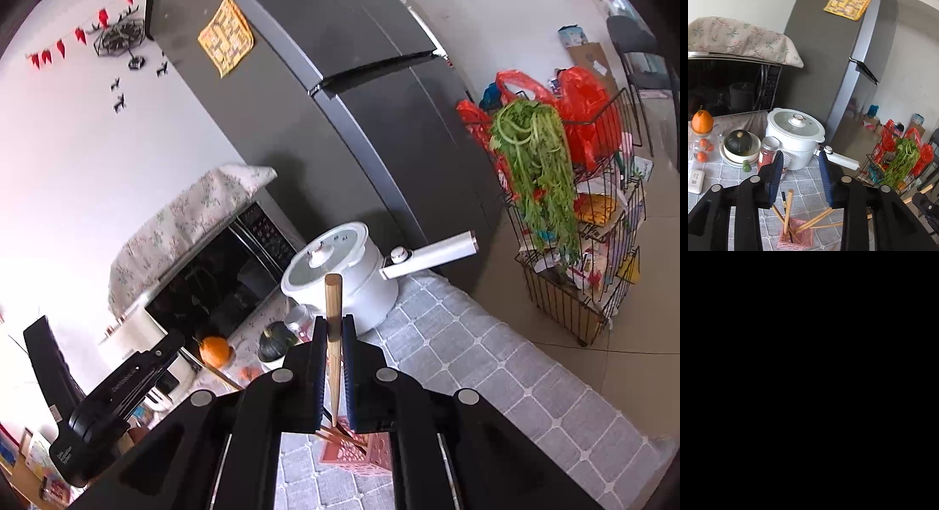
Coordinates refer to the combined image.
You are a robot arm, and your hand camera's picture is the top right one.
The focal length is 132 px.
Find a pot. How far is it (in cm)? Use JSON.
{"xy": [795, 136], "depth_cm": 43.7}
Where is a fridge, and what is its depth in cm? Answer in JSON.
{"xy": [830, 57], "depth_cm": 62.2}
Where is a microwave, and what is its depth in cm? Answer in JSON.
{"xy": [726, 87], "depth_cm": 44.9}
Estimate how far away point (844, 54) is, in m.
0.573
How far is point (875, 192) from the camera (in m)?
0.065
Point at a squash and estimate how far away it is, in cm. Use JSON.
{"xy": [739, 140], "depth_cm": 43.6}
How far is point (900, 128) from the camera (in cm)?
206.9
